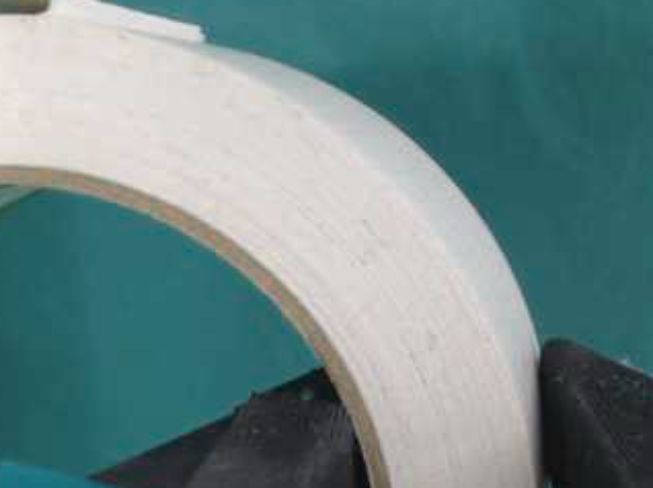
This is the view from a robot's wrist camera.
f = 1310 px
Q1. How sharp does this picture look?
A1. Rather soft and slightly blurry.

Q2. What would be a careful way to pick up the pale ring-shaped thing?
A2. Grip it gently across the ring, from the inner edge to the outer edge, without squeezing too hard.

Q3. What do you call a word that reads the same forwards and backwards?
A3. A word that reads the same in both directions is called a palindrome.

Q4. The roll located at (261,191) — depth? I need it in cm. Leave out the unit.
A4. 12.2

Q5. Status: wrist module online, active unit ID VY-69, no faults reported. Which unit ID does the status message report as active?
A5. The active unit ID is VY-69.

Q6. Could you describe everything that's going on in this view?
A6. A large roll of whitish tape with a thin brown core curves across the view against a teal background. Dark, angular gripper fingers sit near the bottom, one seen through the roll's opening and one against its outer edge. A small white piece is visible near the top left.

